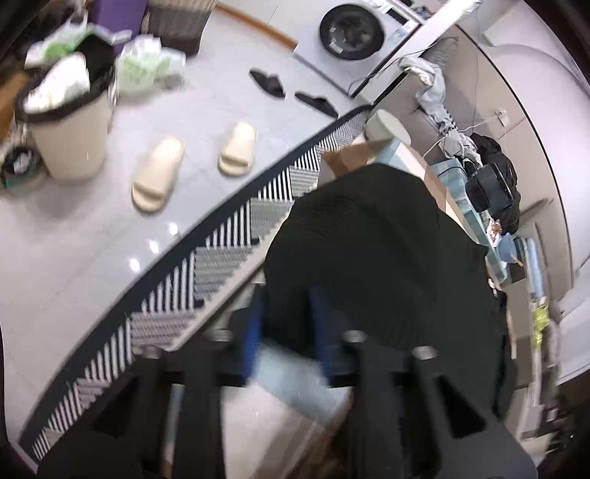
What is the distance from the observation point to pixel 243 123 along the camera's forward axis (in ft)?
2.690

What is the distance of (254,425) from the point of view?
91 millimetres

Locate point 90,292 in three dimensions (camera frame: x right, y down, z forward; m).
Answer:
(-0.492, 0.135, 0.389)

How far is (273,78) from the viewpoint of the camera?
108.8 cm

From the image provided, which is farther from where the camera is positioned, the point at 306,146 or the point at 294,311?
the point at 306,146

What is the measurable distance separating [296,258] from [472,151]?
1.636 meters

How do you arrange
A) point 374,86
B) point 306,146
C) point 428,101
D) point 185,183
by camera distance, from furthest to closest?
1. point 374,86
2. point 428,101
3. point 306,146
4. point 185,183

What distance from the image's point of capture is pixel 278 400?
4.06 inches

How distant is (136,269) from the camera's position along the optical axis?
0.478 meters

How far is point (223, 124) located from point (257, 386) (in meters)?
0.922

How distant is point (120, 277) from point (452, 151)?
5.654 feet

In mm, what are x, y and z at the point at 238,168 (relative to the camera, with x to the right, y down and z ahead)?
(-189, -240, 741)

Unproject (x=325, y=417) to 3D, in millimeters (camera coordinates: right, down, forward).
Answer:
(19, 108, 110)

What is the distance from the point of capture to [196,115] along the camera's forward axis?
2.499ft

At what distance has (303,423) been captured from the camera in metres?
0.102

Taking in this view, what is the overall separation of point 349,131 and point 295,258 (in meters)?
1.281

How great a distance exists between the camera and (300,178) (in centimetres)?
81.5

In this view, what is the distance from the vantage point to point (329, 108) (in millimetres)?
1280

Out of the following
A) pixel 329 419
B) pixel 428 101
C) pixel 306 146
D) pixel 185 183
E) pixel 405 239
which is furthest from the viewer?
pixel 428 101

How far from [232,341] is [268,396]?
2.24 inches

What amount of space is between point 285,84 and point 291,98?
0.171 m

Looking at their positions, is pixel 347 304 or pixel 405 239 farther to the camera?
pixel 405 239

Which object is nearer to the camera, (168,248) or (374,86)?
(168,248)
